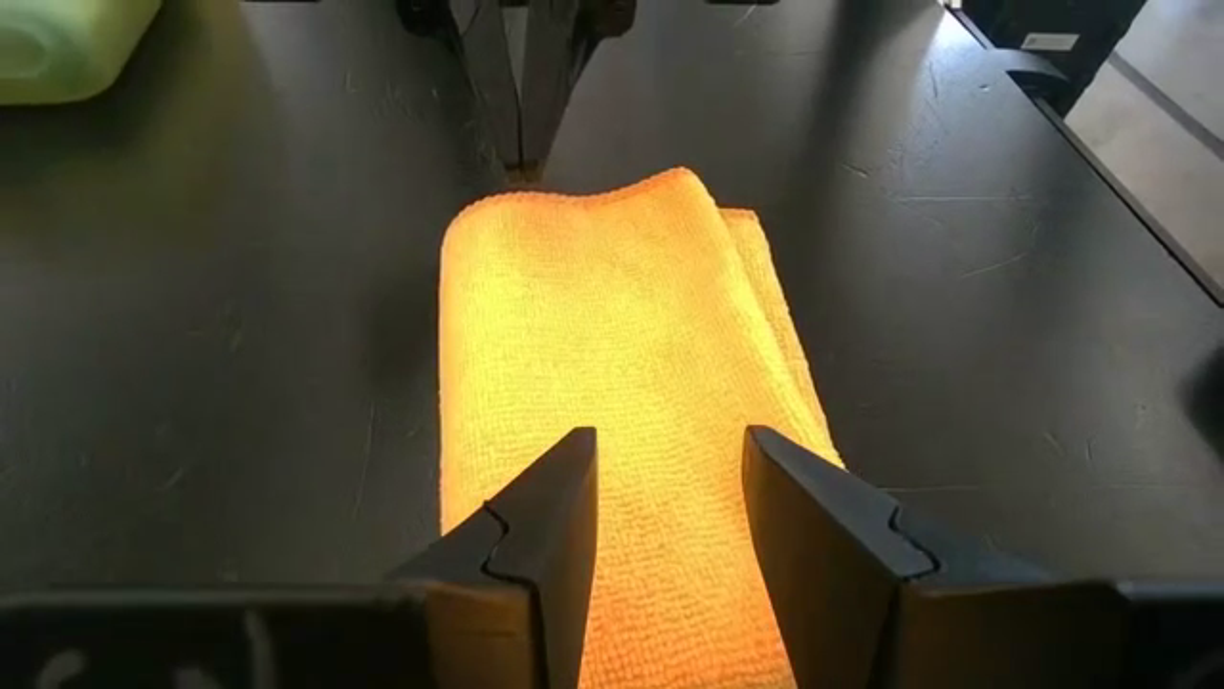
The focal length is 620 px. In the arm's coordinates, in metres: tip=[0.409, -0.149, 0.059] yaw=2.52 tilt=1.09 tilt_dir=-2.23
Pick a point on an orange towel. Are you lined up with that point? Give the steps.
Orange towel: at (618, 332)
Where the gripper would land if lowered straight down: (654, 533)
Gap right in the image ≈ -0.008 m
Gap up in the image ≈ 0.054 m
Image right, in the arm's axes = (cos(yaw), sin(yaw)) = (cos(2.52), sin(2.52)) = (-0.813, 0.582)
Image up, in the arm's axes = (-sin(yaw), cos(yaw)) = (-0.582, -0.813)
Move = gap right * image right + gap up * image up = -0.008 * (-0.813, 0.582) + 0.054 * (-0.582, -0.813) = (-0.025, -0.049) m
New position = tip + move = (0.409, -0.149) + (-0.025, -0.049) = (0.384, -0.198) m
Length of the move = sqrt((-0.025)^2 + (-0.049)^2) = 0.055 m
Lined up (within 0.02 m)? 0.055 >= 0.02, so no
